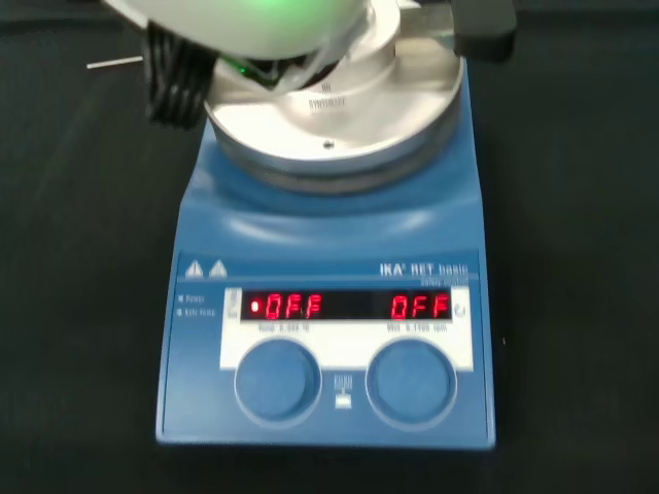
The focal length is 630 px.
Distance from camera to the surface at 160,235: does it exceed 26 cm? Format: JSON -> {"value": true}
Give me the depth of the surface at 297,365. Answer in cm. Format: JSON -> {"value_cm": 30.2}
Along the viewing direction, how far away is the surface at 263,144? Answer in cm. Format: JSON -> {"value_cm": 32.2}
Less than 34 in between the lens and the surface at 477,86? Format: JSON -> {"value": true}
